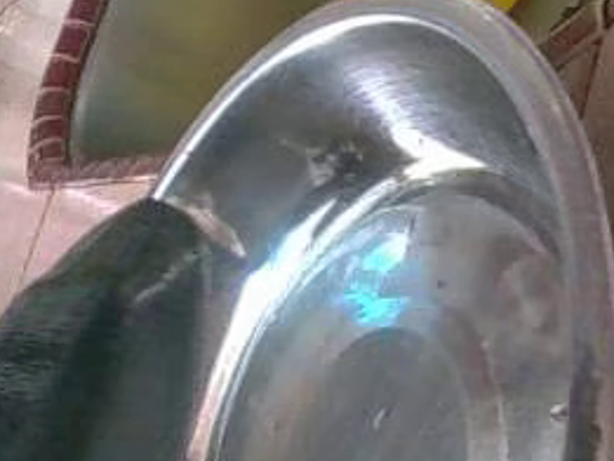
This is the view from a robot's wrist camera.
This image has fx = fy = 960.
[request] Which one is less deep in the scene, the spot at pixel (354, 393) or the spot at pixel (481, 139)? Tell me briefly.
[reply] the spot at pixel (481, 139)
[request] Tell me whether the spot at pixel (241, 410) is closer to the camera than the bowl located at (382, 452).
[reply] No
[request] Which has the lower depth value, the spot at pixel (594, 403) or the spot at pixel (603, 12)? Tell me briefly.
[reply] That would be the spot at pixel (594, 403).
[request] Quick check: how far is the spot at pixel (601, 52) from the bowl located at (382, 452), in cm? Tell me briefly.
[reply] Around 7.1cm, point to point.
[request] How much distance separates the camera from the spot at pixel (601, 52), in cm? Tell me briefly.
[reply] That's 13.9cm.
